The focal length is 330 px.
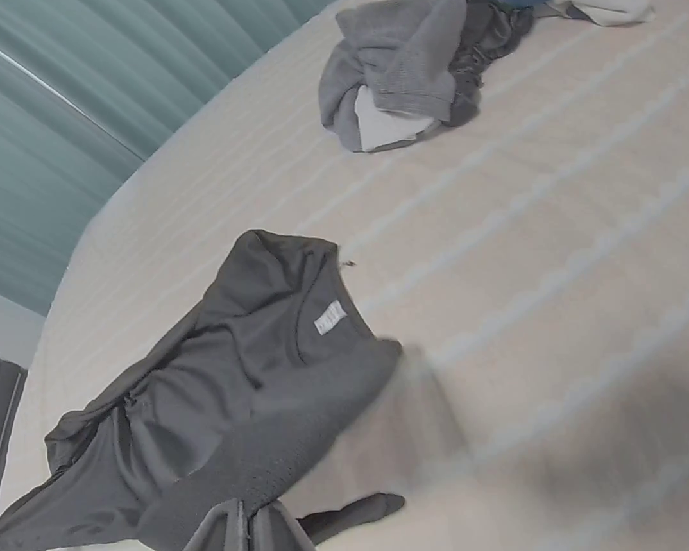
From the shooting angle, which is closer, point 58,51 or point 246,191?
point 246,191

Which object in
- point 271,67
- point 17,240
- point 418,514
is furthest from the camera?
point 17,240

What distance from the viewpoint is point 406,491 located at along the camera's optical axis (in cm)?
20.7

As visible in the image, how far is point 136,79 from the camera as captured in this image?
120.4 cm

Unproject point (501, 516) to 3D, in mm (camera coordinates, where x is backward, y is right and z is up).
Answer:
(-176, 109, -141)

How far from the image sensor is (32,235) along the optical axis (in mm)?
1447

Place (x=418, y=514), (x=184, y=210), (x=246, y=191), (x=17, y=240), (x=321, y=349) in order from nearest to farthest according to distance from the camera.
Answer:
(x=418, y=514), (x=321, y=349), (x=246, y=191), (x=184, y=210), (x=17, y=240)

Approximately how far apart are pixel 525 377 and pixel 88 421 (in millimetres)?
542

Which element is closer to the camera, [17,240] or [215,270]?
[215,270]

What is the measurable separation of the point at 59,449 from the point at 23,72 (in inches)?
65.41

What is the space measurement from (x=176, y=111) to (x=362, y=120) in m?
1.37

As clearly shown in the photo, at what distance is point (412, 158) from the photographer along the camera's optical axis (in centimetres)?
38.8

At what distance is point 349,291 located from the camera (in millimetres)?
327

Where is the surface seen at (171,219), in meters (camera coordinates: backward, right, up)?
(-0.652, -0.363, 0.131)

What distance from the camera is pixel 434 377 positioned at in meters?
0.25

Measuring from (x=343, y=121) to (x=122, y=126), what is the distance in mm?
1437

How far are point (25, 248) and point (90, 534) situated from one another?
85.38 inches

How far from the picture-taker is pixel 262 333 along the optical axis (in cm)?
33.0

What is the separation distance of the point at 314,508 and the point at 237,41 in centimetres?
164.7

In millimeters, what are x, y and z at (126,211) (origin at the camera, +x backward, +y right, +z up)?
(-931, -691, 236)

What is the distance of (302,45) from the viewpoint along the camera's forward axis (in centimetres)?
88.0

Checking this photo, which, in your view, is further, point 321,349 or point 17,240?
point 17,240

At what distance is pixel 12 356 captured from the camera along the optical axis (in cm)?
151.0
